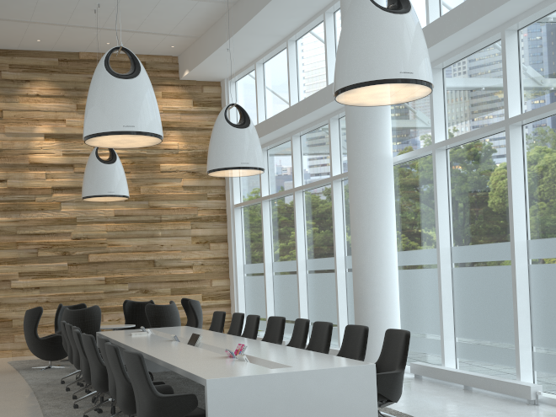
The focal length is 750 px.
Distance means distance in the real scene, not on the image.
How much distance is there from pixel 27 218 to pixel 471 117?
33.8 ft

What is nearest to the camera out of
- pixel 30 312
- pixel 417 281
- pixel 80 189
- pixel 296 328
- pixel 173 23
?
pixel 296 328

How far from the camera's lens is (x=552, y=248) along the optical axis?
8.28 meters

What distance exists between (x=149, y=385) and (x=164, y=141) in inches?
476

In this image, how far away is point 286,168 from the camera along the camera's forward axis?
15.4m

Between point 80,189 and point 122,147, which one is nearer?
point 122,147

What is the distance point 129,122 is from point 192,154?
9633mm

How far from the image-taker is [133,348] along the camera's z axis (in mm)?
8726

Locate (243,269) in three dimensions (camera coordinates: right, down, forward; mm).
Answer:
(-798, 1418, 17377)

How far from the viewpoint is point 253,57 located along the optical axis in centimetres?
1620

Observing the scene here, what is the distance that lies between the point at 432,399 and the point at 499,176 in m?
2.81

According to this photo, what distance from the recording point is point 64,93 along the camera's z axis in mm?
16703

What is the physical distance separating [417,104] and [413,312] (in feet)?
9.93

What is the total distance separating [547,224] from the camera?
8372 mm

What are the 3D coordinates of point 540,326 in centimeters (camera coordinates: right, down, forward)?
(296, 133, 845)

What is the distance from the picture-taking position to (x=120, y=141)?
8.29 m

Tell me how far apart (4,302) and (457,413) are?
11.2 meters

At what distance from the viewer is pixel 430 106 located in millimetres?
10357

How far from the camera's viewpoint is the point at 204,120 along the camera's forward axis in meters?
17.7

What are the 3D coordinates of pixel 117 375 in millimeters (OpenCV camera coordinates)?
(-1461, 1514, 6648)

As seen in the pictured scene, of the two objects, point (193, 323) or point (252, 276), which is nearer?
point (193, 323)

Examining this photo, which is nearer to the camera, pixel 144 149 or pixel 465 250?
pixel 465 250

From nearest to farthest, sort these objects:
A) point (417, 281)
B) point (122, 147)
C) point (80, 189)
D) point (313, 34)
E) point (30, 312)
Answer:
point (122, 147), point (417, 281), point (30, 312), point (313, 34), point (80, 189)
